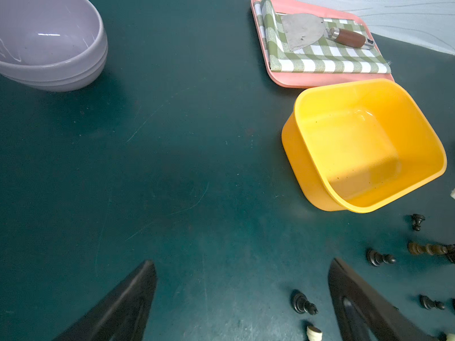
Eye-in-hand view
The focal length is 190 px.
Would panning the wrist camera slightly right bring the yellow storage box seen at 364,147 nearer the image centre?
1. yes
2. no
=> 1
Which direction of camera yaw, left or right, would take the black pawn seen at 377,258 farther from the middle of the image?
1. left
2. right
=> 1
With the gripper at the image centre, which of its sides is more likely to bump the black pawn, right or left?
1. right
2. left
=> 1
